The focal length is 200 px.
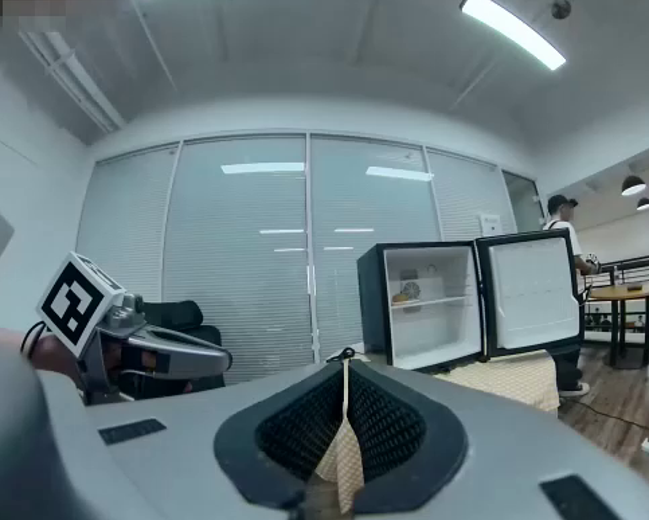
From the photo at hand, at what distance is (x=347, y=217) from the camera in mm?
1498

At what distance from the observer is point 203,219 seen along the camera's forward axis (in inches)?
54.14

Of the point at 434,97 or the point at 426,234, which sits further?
the point at 434,97

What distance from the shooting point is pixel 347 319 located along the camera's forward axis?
137.7cm

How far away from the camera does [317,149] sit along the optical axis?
1.568 m

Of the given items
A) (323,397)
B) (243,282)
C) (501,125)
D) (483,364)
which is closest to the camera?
(323,397)

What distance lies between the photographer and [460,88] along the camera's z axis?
74.59 inches

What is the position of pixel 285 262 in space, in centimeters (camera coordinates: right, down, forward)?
(-26.7, 1.8, 138.6)

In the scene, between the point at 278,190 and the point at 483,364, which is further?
the point at 278,190

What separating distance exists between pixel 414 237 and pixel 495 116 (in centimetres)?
256.6

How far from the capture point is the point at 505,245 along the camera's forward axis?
23.40 inches

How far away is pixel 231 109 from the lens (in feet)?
5.066

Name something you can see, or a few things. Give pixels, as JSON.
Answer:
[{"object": "fridge", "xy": [431, 301]}]

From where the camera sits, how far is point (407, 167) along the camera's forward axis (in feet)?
5.394

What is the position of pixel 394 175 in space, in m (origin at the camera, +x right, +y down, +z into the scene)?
(0.592, -0.735, 1.611)

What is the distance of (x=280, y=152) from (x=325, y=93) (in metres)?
0.857

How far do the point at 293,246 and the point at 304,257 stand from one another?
0.106m

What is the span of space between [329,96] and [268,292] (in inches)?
74.24
